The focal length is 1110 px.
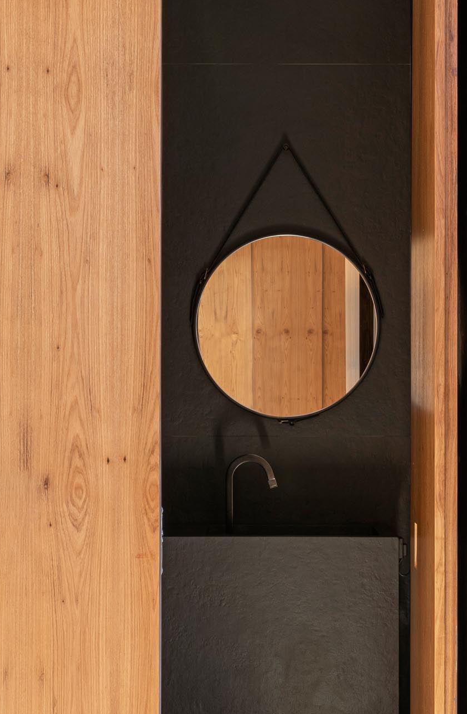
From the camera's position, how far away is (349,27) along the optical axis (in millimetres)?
3664

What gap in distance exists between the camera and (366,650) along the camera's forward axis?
330 centimetres

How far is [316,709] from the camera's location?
10.8ft

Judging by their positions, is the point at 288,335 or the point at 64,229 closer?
the point at 64,229

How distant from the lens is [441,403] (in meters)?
2.48

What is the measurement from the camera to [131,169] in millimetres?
2487

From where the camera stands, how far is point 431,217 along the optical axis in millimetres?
2546

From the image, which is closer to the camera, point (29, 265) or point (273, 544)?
point (29, 265)

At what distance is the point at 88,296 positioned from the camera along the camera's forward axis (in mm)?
2489

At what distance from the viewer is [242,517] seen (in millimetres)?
3620

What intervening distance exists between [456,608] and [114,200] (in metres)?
1.19

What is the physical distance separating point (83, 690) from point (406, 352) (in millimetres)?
1696

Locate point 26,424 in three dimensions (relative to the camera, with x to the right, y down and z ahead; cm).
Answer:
(-47, 15, 248)

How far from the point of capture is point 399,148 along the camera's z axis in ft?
12.0

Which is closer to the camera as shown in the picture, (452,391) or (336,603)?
(452,391)

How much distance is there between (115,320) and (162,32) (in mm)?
1150

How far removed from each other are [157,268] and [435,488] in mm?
791

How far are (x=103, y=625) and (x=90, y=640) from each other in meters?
0.04

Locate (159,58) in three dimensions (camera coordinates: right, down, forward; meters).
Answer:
(-0.17, -0.67, 2.51)

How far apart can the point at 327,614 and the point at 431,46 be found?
65.6 inches

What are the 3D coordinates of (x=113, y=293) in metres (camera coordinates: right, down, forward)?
(-0.27, -0.14, 2.49)
